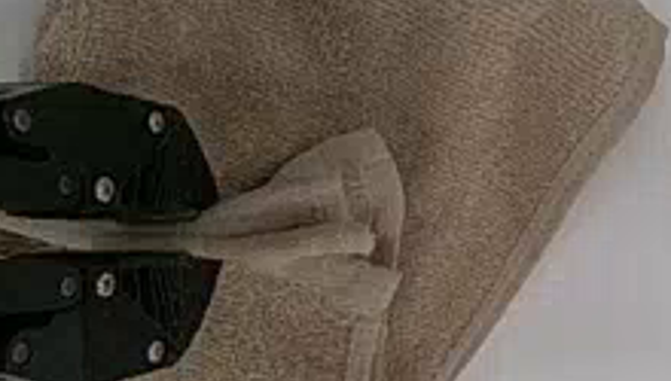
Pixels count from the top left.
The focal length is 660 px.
1. What's the depth of the spot at x=367, y=89 in this frame?
(1) 8.6 inches
(2) 18.4 inches
(3) 12.5 inches
(1)
2. Could you check which is nearer to the camera, the spot at x=154, y=275 or the spot at x=632, y=111?
(1) the spot at x=154, y=275
(2) the spot at x=632, y=111
(1)
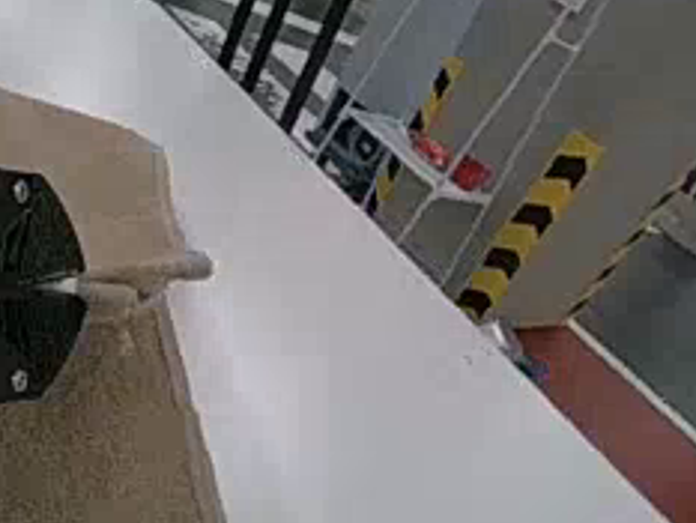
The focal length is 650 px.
3. What's the depth of the spot at x=500, y=404 in this frame?
(1) 36.9 inches
(2) 18.2 inches
(3) 8.9 inches
(2)
4. Could you check which is nearer to the camera, the spot at x=380, y=252 or the spot at x=506, y=392?
(1) the spot at x=506, y=392
(2) the spot at x=380, y=252
(1)
